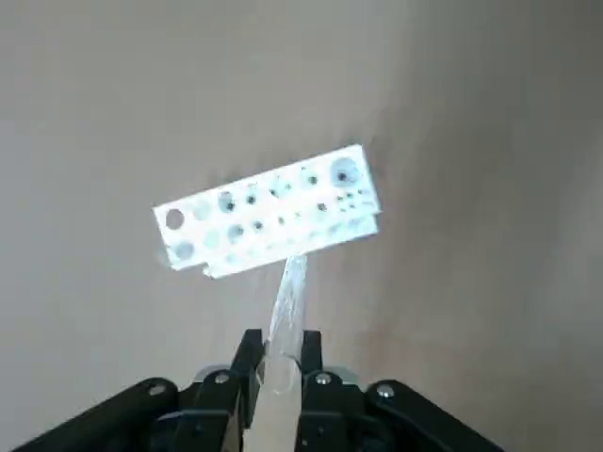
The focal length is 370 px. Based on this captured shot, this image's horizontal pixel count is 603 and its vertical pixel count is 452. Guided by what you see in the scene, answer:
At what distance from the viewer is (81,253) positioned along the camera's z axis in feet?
1.632

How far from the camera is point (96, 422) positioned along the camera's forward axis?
0.291 ft

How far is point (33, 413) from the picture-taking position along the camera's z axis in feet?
1.747

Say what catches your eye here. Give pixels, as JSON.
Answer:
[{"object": "thin clear test tube", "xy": [286, 314]}]

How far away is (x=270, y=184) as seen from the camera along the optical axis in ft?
1.201

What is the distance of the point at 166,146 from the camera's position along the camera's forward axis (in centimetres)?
46.9

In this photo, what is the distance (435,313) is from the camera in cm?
45.7

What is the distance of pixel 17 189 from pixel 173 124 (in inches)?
9.54

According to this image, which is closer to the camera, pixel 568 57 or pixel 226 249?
pixel 226 249

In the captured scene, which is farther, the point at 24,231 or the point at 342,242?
the point at 24,231

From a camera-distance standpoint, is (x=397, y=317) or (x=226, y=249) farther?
(x=397, y=317)

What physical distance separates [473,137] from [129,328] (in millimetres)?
510

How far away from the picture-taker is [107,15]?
0.458 meters

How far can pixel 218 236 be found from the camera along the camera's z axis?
377 millimetres

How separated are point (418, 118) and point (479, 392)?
0.352 metres

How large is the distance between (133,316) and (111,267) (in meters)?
0.073

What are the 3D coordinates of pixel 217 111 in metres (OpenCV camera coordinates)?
(-0.108, -0.150, 0.457)

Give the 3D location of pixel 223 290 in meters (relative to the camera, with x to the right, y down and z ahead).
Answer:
(-0.105, 0.078, 0.483)
